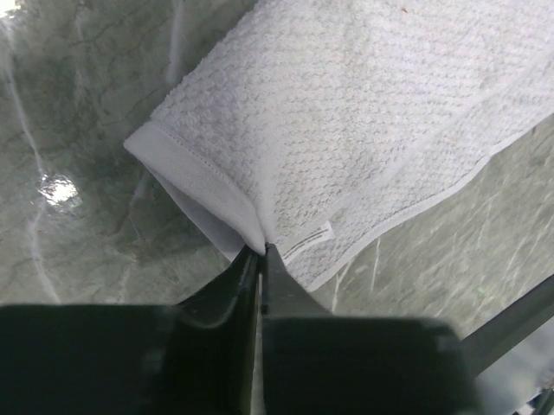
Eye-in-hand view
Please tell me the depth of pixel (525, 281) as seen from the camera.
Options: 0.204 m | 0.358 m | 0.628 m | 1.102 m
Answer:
0.358 m
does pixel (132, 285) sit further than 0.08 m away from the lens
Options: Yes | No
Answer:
Yes
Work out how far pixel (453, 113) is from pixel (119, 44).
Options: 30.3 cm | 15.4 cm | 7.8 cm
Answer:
15.4 cm
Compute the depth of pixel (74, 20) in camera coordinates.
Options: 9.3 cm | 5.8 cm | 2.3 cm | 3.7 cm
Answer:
9.3 cm
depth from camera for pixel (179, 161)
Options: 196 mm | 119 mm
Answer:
119 mm
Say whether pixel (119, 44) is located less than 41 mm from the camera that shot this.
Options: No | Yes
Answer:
No
